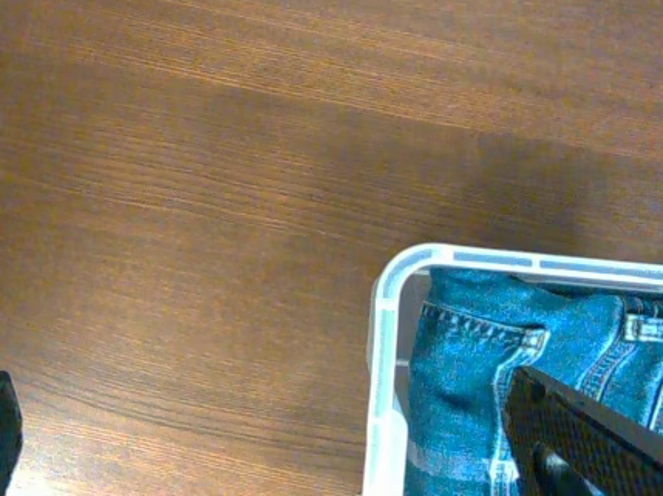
The blue garment at 657,356, left or right of the fingertips, and how much? Report lengths in m. A rough figure will do. Use signs: + is right.
0.21
The blue garment at 657,356: how far in front of the fingers, along the direction the hand points? Report lengths in m. A rough figure will do.
0.13
